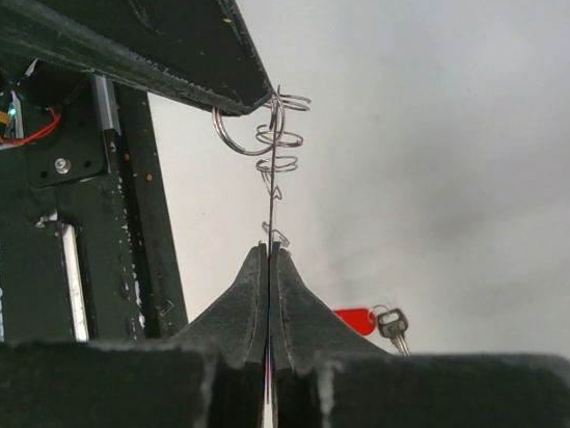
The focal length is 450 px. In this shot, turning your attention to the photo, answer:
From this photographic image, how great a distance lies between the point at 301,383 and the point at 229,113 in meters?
0.094

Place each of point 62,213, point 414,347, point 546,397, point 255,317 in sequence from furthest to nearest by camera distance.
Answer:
point 62,213, point 414,347, point 255,317, point 546,397

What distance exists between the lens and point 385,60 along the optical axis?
1.374 feet

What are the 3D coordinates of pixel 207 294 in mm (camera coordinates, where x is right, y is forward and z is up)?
(-66, 379, -68)

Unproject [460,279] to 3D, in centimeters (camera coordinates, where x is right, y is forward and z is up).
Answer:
(14.5, 37.6, -5.5)

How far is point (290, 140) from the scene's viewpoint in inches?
15.91

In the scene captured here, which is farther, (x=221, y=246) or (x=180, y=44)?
(x=221, y=246)

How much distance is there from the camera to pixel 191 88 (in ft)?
0.359

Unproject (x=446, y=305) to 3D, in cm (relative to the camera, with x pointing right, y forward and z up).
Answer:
(13.3, 37.2, -7.5)

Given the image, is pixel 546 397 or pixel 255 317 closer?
pixel 546 397

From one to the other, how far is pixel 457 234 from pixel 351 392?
1.245 ft

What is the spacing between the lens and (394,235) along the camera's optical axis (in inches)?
15.14

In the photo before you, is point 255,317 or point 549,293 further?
point 549,293

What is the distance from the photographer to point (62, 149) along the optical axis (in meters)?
0.396

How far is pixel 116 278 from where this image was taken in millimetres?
380

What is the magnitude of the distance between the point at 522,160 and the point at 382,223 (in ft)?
0.451

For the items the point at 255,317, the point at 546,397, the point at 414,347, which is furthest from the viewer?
the point at 414,347

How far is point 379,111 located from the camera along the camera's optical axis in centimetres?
40.8

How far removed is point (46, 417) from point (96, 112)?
418mm

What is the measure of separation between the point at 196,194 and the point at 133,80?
29.0 cm

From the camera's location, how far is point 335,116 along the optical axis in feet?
1.338

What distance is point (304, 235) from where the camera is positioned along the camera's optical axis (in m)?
0.386
